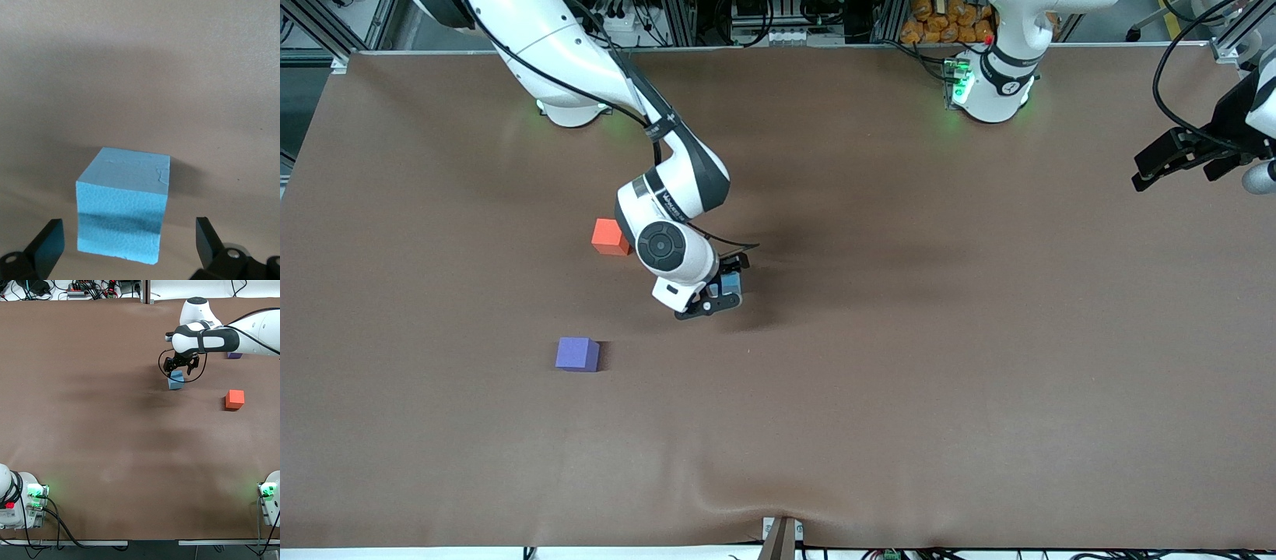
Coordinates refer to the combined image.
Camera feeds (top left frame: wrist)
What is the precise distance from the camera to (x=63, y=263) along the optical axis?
0.875 feet

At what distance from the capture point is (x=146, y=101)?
0.601 feet

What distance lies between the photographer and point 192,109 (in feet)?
0.589

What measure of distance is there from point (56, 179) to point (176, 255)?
14.6cm

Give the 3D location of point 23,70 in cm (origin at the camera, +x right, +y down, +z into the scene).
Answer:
(-9.8, -5.9, 19.1)

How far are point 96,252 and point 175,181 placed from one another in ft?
0.291

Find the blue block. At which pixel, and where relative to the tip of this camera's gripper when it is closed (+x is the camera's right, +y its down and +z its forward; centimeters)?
(122, 213), offset (-0.4, -1.3, -1.8)

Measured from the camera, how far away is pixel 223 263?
0.319ft

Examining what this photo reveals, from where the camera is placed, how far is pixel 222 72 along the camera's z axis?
166 millimetres

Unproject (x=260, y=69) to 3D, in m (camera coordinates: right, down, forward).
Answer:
(0.088, -0.052, 0.161)

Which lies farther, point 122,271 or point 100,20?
point 122,271

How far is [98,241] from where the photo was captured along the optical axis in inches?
6.12

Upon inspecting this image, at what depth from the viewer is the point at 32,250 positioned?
114 mm

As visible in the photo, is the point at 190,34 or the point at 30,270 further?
the point at 190,34

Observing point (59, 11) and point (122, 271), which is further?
point (122, 271)

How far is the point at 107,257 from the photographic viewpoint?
0.829 ft

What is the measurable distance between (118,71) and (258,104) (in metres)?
0.111

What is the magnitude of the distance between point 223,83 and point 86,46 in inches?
4.27
